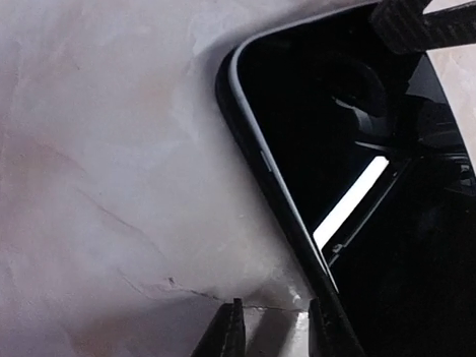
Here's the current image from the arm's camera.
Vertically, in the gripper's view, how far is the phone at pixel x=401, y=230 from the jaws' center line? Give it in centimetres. Up: 0.9 centimeters.
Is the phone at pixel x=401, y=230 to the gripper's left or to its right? Right.
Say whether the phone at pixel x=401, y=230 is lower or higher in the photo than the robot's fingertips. Higher.
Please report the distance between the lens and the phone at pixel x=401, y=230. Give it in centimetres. Approx. 11.4 centimeters.
